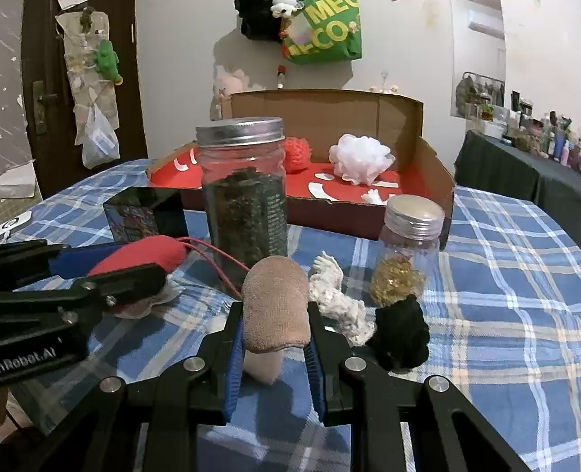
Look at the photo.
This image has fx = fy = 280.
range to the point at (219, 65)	124.3 centimeters
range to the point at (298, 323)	9.4 centimeters
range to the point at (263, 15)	90.0 centimeters
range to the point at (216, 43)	118.0 centimeters
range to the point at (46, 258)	11.9 centimeters
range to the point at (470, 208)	35.7 centimeters
